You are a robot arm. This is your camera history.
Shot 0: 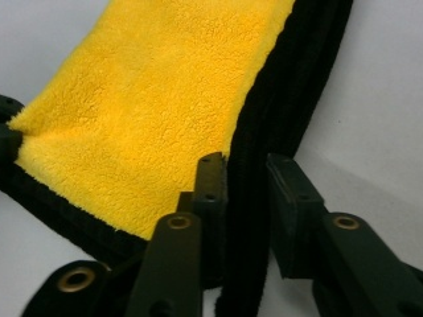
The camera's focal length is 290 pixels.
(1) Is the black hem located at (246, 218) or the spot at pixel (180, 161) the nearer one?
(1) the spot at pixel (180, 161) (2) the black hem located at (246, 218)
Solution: 2
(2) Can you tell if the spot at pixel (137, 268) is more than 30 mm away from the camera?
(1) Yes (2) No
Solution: 1
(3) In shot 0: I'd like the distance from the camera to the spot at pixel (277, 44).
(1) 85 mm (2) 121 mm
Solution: 2
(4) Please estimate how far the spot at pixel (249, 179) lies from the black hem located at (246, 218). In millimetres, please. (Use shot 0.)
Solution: 13 mm.
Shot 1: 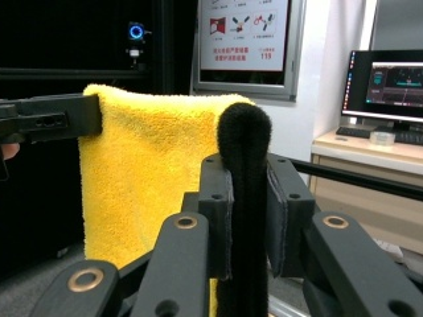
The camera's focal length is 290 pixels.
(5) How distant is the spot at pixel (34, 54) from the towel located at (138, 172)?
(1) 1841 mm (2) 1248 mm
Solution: 2
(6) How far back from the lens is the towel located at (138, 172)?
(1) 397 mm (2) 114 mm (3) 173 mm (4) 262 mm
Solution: 3
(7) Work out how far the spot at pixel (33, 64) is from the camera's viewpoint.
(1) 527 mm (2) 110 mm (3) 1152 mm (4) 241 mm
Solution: 3
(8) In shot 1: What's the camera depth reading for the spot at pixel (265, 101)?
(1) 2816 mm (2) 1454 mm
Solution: 2
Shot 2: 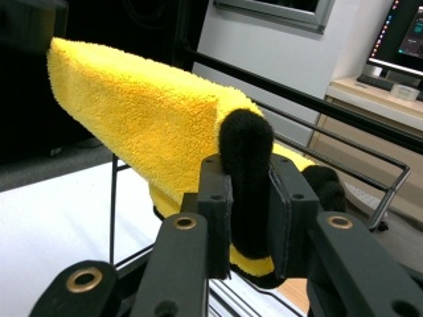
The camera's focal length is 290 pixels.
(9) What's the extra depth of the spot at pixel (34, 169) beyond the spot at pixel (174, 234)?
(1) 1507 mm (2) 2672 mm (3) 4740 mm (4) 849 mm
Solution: 1
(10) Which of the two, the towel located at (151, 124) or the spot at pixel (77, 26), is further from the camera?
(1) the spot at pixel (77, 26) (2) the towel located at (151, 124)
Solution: 1
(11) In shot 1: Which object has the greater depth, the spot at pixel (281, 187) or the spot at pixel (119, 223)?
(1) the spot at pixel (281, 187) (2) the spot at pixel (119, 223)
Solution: 2
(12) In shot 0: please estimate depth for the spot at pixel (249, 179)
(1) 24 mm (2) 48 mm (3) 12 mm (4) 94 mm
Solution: 4
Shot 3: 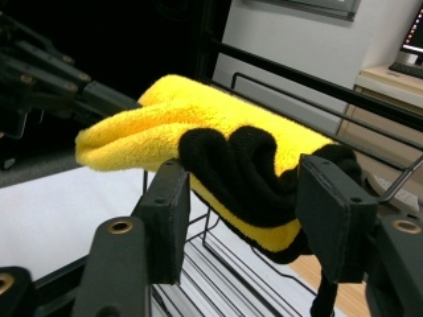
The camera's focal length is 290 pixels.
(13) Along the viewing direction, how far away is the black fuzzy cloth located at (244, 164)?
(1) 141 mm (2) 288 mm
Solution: 1
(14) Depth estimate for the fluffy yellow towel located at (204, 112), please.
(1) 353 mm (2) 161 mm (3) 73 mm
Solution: 2
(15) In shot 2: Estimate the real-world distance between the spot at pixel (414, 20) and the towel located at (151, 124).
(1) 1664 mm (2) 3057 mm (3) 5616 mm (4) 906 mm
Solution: 1
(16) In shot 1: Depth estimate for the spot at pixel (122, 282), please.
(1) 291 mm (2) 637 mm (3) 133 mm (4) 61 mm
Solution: 4
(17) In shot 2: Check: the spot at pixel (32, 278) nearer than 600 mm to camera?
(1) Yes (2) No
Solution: 1
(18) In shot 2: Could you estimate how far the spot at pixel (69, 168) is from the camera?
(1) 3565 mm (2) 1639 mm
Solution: 2
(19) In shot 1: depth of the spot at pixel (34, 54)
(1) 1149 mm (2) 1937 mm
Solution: 1
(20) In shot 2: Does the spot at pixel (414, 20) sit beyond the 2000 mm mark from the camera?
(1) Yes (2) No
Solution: 2
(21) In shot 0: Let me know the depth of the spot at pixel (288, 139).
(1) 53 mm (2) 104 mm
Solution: 2
